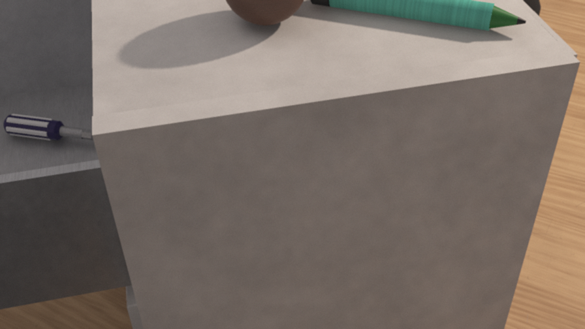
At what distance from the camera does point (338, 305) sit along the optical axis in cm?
52.6

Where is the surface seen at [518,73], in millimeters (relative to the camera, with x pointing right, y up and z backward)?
(135, 54, -420)

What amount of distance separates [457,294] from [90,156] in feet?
1.082

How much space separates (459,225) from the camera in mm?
498

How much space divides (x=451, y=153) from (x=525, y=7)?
0.389 ft

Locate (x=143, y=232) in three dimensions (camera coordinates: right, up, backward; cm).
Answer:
(-9.2, -4.2, -43.5)

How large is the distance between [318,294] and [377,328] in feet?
0.240

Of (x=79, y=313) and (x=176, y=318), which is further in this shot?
(x=79, y=313)

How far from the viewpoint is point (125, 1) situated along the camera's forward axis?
49.9 cm

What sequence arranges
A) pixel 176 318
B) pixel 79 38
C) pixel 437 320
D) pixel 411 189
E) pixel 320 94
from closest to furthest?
pixel 320 94 < pixel 411 189 < pixel 176 318 < pixel 437 320 < pixel 79 38

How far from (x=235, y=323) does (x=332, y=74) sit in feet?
0.668

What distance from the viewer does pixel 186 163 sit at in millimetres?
408

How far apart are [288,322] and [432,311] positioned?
0.118 metres

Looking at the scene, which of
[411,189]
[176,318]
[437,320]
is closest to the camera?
[411,189]

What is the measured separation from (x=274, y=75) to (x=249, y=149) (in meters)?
0.048

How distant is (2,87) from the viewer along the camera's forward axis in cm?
68.1

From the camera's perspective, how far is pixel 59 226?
45.5 cm

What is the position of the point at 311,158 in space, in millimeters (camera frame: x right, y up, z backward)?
(12, 4, -426)

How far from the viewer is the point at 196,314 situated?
1.628 ft

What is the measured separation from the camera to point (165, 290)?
473mm

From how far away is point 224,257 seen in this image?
1.526 feet

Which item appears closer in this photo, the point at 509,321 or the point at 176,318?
the point at 176,318

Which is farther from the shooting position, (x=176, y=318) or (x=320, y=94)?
(x=176, y=318)
